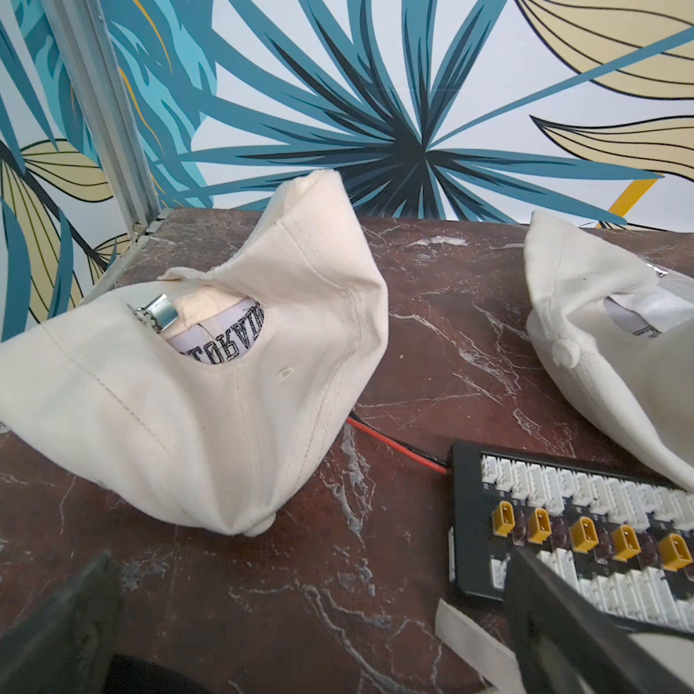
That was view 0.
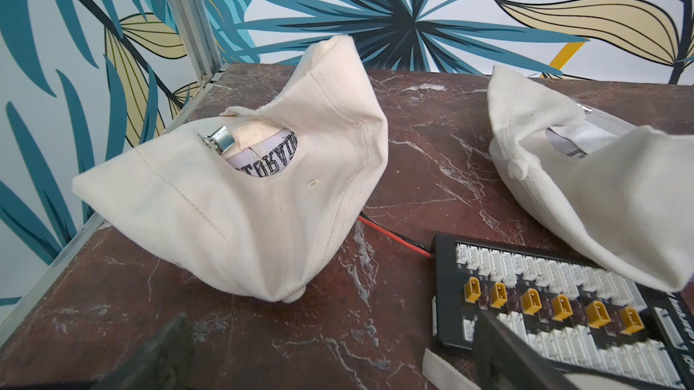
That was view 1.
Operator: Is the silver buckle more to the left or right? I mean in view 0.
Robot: left
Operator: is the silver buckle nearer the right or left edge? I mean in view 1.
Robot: left
